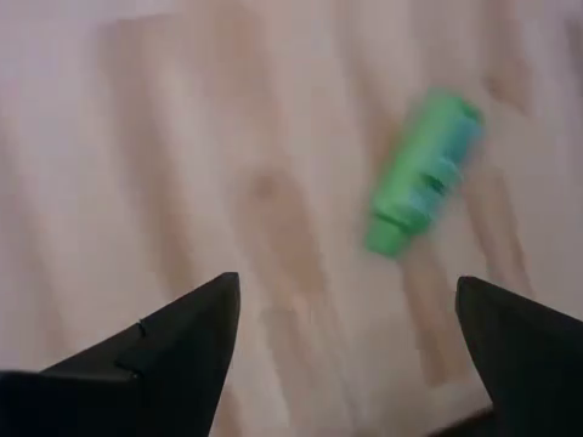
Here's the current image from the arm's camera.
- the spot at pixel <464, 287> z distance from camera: 10.2 cm
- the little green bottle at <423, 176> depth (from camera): 20.8 cm
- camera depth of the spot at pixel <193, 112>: 21.1 cm
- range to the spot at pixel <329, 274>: 22.6 cm
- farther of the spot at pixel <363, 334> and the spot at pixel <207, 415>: The spot at pixel <363, 334>
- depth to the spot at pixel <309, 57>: 22.2 cm
